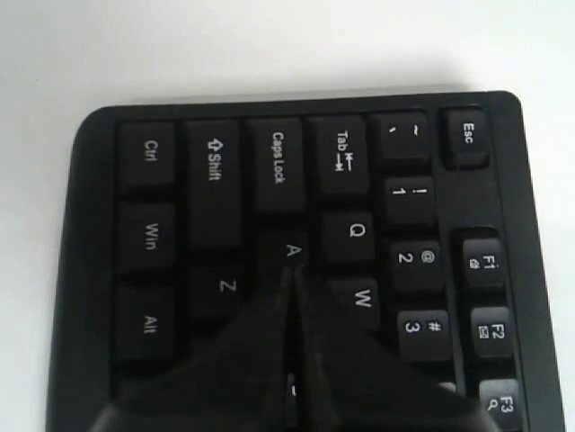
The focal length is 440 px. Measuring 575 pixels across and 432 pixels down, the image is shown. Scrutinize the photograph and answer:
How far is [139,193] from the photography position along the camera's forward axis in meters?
0.13

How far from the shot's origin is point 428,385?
0.199ft

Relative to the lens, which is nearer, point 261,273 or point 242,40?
point 261,273

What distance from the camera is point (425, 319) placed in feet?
0.41

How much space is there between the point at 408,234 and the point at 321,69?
0.07m

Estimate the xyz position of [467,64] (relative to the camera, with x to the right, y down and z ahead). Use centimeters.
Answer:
(6.4, -4.7, 15.7)

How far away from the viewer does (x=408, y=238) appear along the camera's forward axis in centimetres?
12.7

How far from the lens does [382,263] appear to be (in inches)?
4.98

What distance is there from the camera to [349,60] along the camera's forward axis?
0.15m

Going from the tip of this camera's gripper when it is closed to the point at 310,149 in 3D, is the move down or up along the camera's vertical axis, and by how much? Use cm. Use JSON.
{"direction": "up", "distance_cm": 4.8}

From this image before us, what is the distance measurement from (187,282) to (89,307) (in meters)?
0.03

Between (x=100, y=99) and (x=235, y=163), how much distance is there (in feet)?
0.18

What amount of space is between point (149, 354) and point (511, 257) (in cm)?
10.6

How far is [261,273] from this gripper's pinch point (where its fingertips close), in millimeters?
16

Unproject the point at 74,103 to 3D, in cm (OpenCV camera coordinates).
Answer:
(-7.0, -3.1, 14.8)

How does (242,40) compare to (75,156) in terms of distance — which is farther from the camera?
(242,40)

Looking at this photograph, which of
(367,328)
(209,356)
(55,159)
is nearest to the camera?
(209,356)

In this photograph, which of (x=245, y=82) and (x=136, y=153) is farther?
(x=245, y=82)

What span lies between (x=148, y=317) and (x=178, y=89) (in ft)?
0.25

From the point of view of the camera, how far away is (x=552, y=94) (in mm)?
156

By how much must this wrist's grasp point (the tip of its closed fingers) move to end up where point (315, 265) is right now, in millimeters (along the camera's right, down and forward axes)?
(7, -14, 6)

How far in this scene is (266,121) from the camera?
0.433 ft

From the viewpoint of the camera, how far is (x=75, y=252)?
12.8cm

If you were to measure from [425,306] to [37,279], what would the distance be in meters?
0.12

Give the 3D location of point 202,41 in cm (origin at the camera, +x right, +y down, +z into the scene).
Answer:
(-2.9, -5.4, 15.4)

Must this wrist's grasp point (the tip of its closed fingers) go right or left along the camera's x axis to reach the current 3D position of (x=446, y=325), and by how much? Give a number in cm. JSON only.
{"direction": "right", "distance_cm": 4.3}

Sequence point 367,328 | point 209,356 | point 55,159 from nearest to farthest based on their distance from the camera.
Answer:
point 209,356 < point 367,328 < point 55,159
